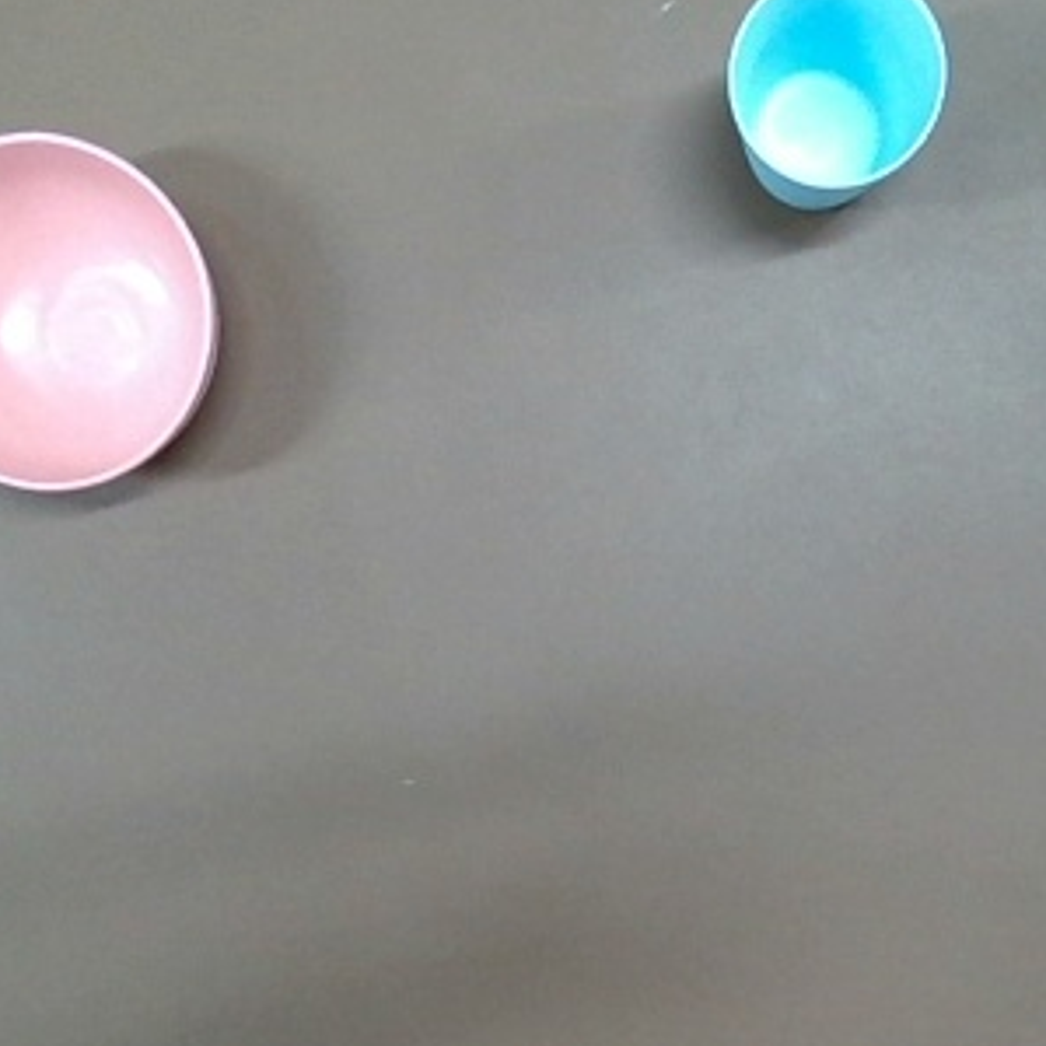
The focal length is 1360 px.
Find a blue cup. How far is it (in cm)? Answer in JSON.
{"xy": [837, 68], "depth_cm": 53.8}
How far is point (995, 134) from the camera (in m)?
0.550
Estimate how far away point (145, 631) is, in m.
0.594
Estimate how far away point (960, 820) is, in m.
0.591
